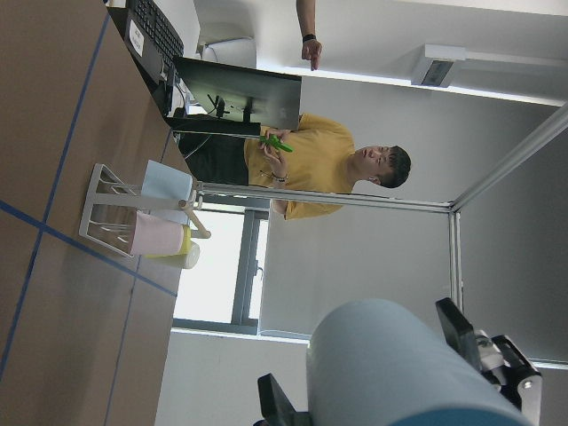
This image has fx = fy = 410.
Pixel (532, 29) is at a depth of 227 centimetres.
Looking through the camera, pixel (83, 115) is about 68 centimetres away.
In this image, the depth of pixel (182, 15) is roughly 145 centimetres.
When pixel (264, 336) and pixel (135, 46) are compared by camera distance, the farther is pixel (264, 336).
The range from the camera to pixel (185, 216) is 78 centimetres.
